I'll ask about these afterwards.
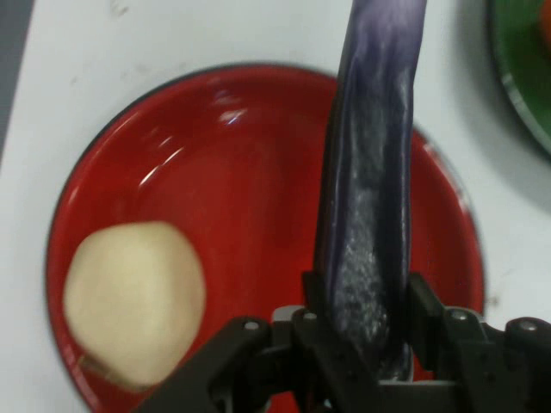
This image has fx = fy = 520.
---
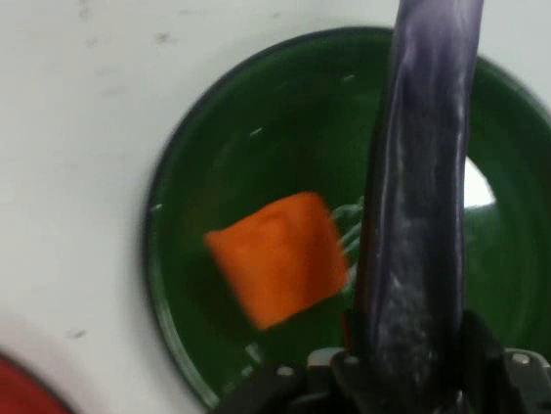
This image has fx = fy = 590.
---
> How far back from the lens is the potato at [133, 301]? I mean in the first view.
26.4 cm.
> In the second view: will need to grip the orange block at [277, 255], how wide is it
5.1 cm.
